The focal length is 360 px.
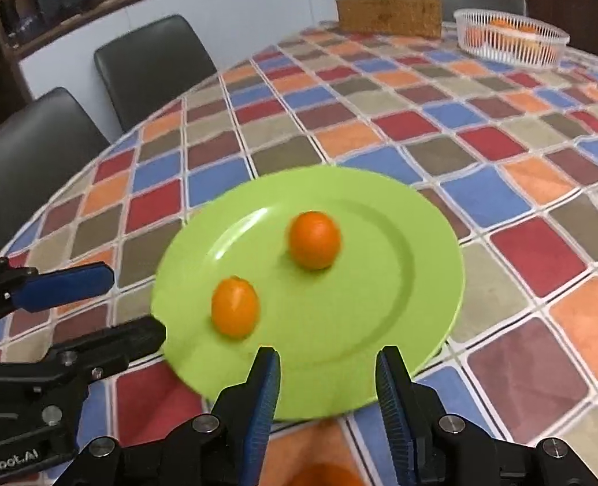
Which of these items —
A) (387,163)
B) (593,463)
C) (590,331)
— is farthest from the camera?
(387,163)

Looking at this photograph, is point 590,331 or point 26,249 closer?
point 590,331

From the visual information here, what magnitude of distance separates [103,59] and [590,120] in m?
1.15

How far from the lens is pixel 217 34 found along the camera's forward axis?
1.22 metres

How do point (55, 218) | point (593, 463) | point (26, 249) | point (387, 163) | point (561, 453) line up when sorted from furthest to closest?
1. point (55, 218)
2. point (26, 249)
3. point (387, 163)
4. point (593, 463)
5. point (561, 453)

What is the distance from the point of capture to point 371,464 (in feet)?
0.52

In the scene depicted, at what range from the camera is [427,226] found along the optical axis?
24.9cm

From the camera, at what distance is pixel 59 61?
74.0 centimetres

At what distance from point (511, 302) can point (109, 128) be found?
3.685 ft

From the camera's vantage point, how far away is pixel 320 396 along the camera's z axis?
0.18m

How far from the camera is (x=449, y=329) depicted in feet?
0.61

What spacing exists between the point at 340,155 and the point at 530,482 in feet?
1.13

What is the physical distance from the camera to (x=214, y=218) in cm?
29.7

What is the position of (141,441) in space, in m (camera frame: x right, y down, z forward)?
(-0.103, 0.123, 0.185)

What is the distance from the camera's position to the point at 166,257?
270 millimetres

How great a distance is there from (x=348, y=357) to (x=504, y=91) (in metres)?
0.49

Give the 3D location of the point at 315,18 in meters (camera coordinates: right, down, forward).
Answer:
(0.069, -1.278, 1.740)

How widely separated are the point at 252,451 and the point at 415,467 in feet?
0.12

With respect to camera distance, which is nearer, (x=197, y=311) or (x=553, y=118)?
(x=197, y=311)

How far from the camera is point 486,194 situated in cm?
29.0

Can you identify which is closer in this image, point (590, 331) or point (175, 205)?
point (590, 331)

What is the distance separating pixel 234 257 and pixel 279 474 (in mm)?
165

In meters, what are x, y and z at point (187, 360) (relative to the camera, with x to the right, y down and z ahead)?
(-0.070, 0.071, 0.204)
